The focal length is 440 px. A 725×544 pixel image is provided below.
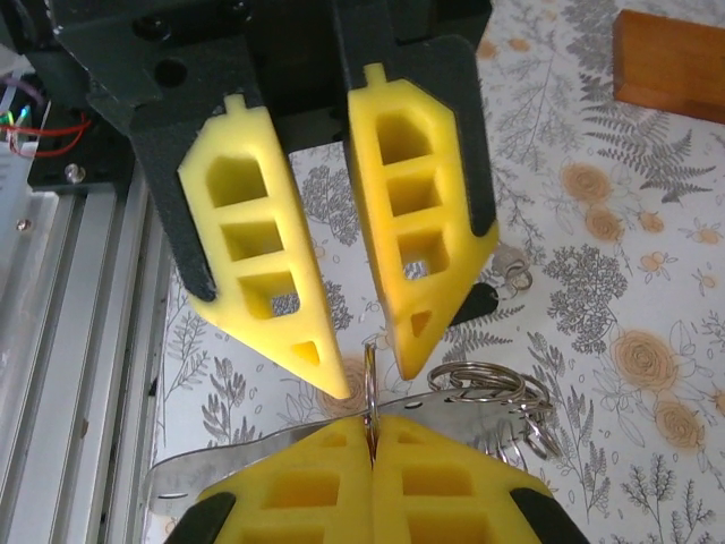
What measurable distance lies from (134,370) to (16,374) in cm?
6.6

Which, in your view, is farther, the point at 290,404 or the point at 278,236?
the point at 290,404

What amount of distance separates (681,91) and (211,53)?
455 mm

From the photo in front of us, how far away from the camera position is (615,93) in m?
0.405

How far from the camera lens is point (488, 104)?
0.395 meters

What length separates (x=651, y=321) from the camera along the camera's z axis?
0.990 ft

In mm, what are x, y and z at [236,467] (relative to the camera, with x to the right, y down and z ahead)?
(-72, 109, 245)

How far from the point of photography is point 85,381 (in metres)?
0.267

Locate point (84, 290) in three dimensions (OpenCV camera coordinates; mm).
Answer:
(-188, 13, 293)

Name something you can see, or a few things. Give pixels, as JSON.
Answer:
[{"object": "thin keyring", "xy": [369, 391]}]

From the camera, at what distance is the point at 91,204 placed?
12.80 inches

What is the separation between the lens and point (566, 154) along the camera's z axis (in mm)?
372

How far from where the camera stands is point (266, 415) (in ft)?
0.856

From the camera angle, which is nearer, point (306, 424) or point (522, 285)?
point (306, 424)

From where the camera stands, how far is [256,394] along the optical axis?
10.47 inches

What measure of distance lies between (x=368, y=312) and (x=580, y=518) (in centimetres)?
16.9

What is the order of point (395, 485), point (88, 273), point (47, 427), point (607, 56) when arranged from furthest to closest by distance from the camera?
1. point (607, 56)
2. point (88, 273)
3. point (47, 427)
4. point (395, 485)

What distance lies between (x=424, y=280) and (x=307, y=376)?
0.105 ft
